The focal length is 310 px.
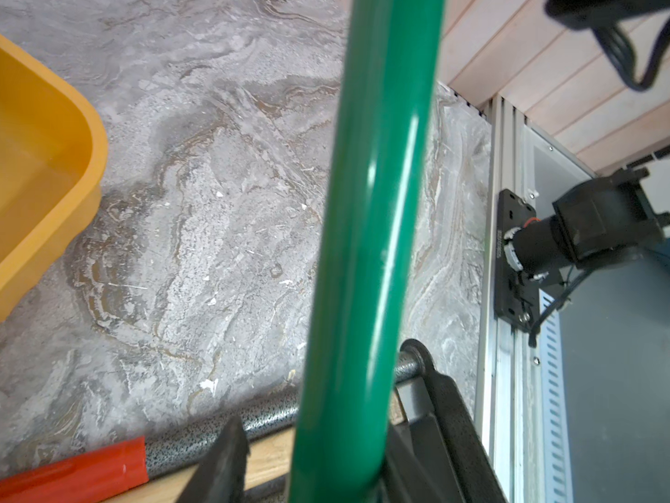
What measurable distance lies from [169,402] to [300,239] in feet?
0.548

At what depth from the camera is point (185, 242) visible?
0.248 m

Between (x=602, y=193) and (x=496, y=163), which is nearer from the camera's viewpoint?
(x=602, y=193)

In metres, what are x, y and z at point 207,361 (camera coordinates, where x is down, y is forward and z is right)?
(0.079, 0.229, -0.099)

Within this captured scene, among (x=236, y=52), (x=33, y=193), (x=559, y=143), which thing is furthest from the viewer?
(x=559, y=143)

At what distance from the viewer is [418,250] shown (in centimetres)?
37.4

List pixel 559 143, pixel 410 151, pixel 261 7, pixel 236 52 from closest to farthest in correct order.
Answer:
pixel 410 151 → pixel 236 52 → pixel 261 7 → pixel 559 143

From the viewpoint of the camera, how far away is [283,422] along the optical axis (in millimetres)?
235

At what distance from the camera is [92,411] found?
18.8 cm

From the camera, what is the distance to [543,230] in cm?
39.2

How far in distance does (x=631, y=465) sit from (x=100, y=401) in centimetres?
59.1

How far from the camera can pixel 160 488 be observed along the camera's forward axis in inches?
7.06

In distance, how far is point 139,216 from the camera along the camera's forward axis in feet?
0.778

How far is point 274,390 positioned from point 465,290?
256 millimetres

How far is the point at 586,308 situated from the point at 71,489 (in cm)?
61.0

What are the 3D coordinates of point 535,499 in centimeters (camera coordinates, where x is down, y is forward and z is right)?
(23.5, 33.6, 20.1)

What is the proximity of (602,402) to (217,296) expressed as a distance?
0.500m

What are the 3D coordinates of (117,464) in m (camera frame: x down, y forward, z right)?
(0.116, 0.169, -0.127)

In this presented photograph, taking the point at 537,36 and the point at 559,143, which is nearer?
the point at 537,36

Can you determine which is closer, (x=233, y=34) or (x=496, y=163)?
(x=233, y=34)

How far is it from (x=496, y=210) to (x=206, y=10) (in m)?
0.447

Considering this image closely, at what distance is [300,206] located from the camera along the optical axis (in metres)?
0.314

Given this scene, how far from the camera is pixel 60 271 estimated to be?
0.661ft
